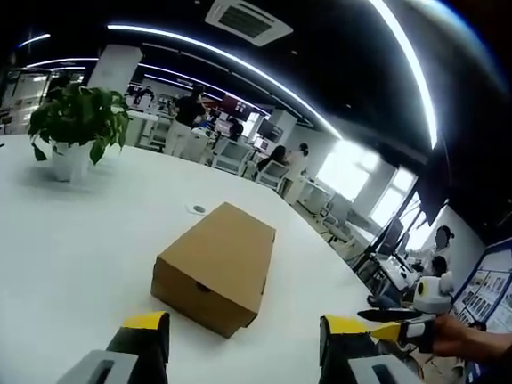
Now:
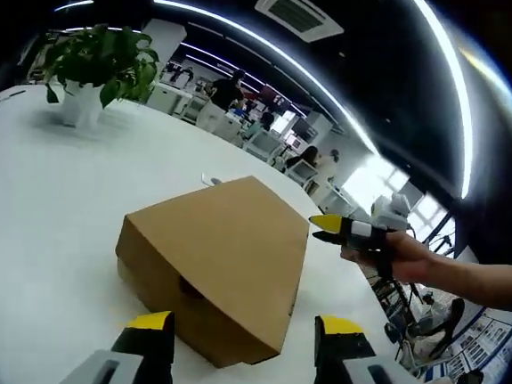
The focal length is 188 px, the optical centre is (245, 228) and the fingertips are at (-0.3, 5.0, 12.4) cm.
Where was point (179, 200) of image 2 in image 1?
[187, 236]
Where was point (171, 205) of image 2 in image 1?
[184, 242]
